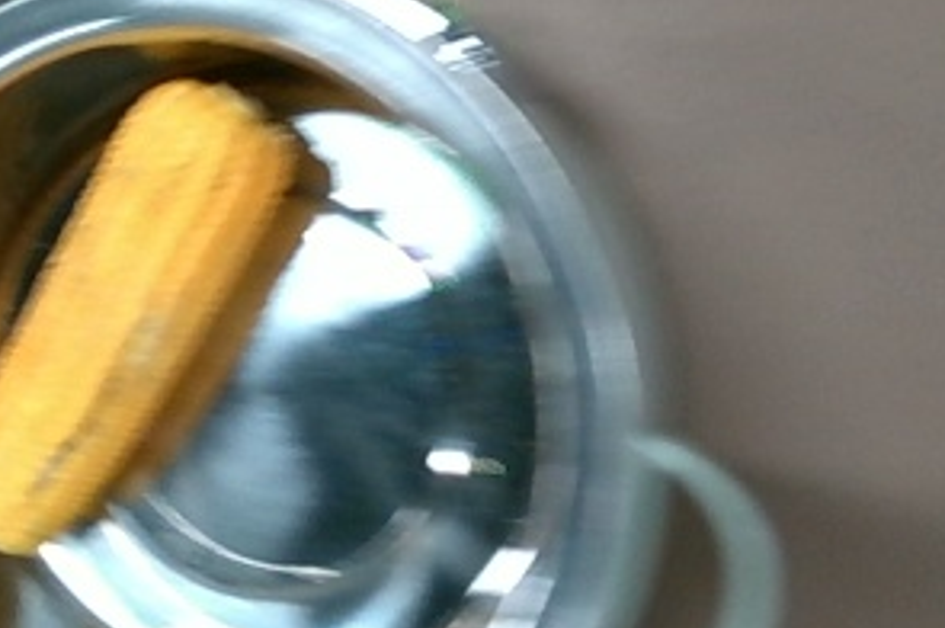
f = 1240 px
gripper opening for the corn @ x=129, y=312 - 6.4 cm
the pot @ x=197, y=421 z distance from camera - 38.9 cm
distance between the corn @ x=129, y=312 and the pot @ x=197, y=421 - 5.5 cm
